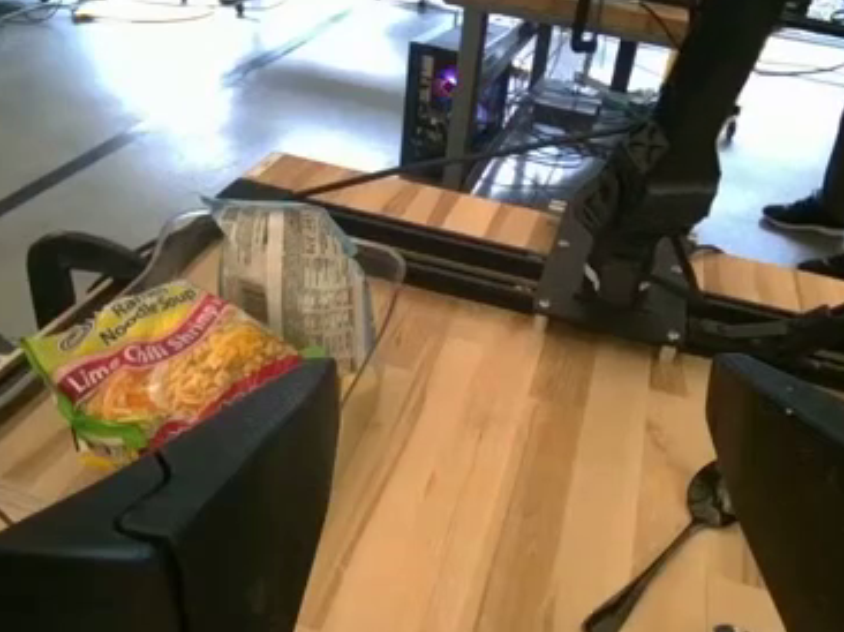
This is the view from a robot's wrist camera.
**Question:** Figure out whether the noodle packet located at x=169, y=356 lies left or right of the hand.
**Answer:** Left

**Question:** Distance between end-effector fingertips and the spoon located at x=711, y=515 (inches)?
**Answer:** Approximately 16.5 inches

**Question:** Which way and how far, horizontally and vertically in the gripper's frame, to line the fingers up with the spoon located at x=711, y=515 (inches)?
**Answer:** Right by 5.7 inches, then down by 10.2 inches

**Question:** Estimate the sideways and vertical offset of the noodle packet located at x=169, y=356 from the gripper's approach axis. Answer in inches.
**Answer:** Left by 7.0 inches, then down by 5.4 inches

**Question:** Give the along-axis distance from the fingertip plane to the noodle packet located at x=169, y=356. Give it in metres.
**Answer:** Approximately 0.275 metres

